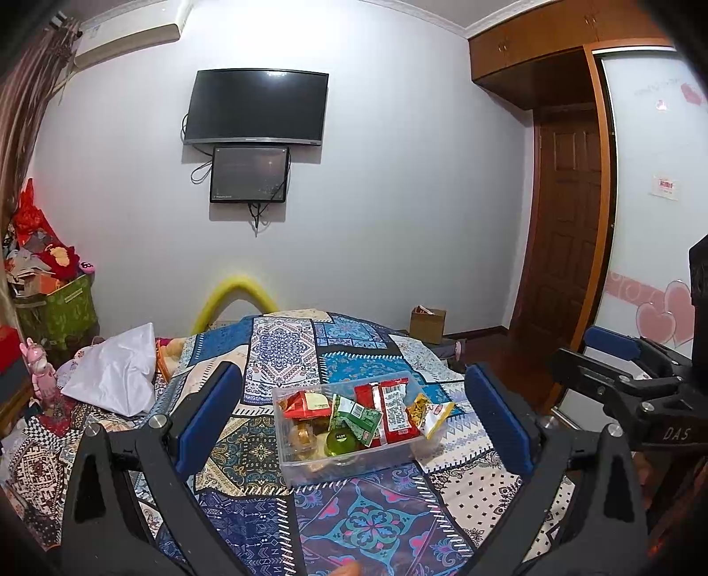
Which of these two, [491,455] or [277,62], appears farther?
[277,62]

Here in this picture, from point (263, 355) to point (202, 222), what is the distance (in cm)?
101.3

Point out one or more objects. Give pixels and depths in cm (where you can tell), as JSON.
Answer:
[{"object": "long red packet", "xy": [395, 412], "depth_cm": 37.6}, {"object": "yellow packet", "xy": [431, 412], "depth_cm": 36.5}, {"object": "clear plastic bin", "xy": [354, 465]}, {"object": "patchwork bedspread", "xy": [367, 527]}, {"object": "green packet", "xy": [356, 416], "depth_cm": 35.7}, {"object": "round green jelly cup", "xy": [340, 443], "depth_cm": 33.3}]

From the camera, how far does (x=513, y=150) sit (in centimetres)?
173.0

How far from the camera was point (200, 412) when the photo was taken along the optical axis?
77 mm

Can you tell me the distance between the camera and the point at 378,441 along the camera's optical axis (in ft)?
1.160

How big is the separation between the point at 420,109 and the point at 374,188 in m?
0.633

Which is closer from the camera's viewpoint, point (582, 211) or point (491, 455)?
point (491, 455)

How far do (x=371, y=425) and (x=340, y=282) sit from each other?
126.3 centimetres

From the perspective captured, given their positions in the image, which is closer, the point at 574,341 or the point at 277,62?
the point at 574,341

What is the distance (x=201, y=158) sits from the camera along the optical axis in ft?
3.765

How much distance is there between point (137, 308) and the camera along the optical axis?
1.228m

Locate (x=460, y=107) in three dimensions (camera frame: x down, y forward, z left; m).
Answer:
(-1.246, 1.496, -0.740)

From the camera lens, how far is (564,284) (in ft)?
5.123

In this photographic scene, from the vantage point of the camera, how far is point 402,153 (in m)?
1.482

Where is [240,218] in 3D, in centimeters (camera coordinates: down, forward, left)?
(-35.7, 131.4, 60.2)

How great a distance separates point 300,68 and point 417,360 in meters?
1.561

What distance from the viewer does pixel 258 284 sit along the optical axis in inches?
56.94
